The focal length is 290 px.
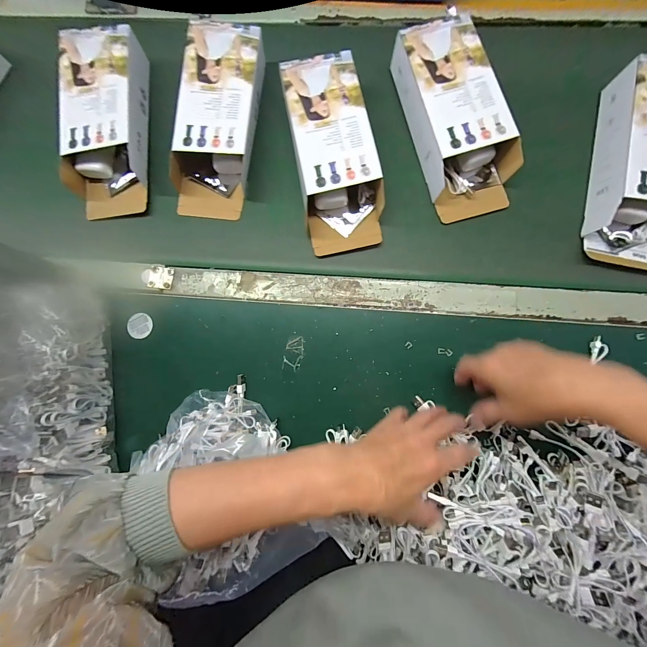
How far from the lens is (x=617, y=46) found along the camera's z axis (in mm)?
410

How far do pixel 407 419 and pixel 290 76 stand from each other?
17.80 inches

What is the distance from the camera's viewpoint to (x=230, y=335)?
0.389 meters

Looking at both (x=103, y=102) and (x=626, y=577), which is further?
(x=103, y=102)

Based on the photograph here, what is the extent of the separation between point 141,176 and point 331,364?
14.47 inches

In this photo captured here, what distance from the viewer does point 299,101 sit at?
38.1cm

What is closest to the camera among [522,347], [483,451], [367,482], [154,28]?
[367,482]

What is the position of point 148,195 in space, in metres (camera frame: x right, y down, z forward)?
(-0.252, -0.184, 0.421)

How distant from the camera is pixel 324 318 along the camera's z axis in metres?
0.385

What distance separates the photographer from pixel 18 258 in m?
0.342

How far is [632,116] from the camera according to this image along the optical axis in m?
0.357

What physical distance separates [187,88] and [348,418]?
1.556 feet

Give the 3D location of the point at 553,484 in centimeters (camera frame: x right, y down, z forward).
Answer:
(24.3, 17.0, 30.9)

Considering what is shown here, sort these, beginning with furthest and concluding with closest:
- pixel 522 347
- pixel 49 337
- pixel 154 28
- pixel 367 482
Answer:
pixel 154 28, pixel 49 337, pixel 522 347, pixel 367 482

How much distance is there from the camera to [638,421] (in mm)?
206

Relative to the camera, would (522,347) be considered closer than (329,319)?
Yes

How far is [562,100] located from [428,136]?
212 millimetres

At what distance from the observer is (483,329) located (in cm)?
37.3

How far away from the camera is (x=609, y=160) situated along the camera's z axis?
371 mm

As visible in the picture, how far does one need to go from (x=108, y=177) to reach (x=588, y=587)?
0.749 meters

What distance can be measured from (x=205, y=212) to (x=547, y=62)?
0.530m

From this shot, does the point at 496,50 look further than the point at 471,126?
Yes

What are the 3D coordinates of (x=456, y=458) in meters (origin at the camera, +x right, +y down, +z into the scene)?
(0.122, 0.124, 0.269)
